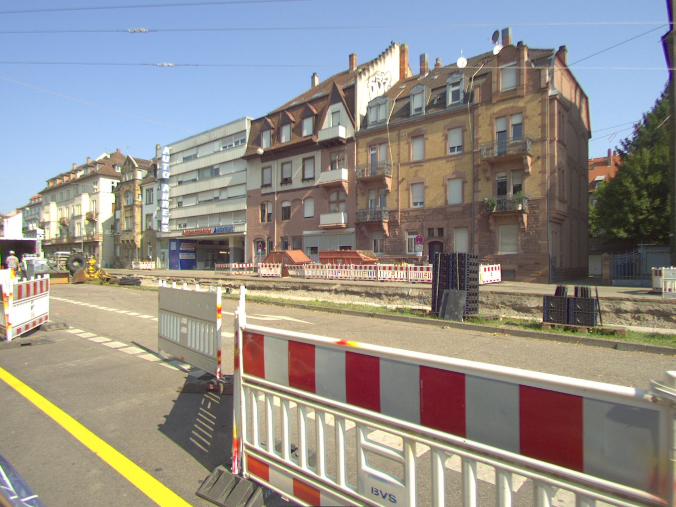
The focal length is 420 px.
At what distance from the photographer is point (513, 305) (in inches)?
606

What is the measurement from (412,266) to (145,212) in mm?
44577

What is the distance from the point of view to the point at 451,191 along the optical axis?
2974 cm

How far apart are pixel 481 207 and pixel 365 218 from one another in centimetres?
939

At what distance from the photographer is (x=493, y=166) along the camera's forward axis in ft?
90.2

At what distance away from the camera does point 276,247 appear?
41137 mm

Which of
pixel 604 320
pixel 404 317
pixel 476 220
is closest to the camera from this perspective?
pixel 604 320

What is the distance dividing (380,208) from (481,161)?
8.03 m

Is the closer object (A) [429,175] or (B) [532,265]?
(B) [532,265]

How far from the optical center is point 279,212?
41.0 metres

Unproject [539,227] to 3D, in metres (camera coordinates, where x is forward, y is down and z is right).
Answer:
(25.64, -1.50, 12.12)

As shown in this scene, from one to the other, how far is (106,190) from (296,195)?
158 feet

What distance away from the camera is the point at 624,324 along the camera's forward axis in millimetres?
7439

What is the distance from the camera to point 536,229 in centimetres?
2577

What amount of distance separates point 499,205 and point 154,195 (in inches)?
1849

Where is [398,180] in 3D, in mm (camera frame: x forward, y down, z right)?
(32189, -5412, 4611)

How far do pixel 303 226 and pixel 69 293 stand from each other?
23.2 metres

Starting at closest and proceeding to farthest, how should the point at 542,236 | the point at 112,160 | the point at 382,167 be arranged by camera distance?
the point at 542,236
the point at 382,167
the point at 112,160

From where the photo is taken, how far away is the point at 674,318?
12.4 metres

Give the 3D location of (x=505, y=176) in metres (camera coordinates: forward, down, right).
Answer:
(27.12, -4.79, 10.66)

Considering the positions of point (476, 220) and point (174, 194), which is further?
point (174, 194)

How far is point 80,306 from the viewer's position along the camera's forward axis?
12569 millimetres
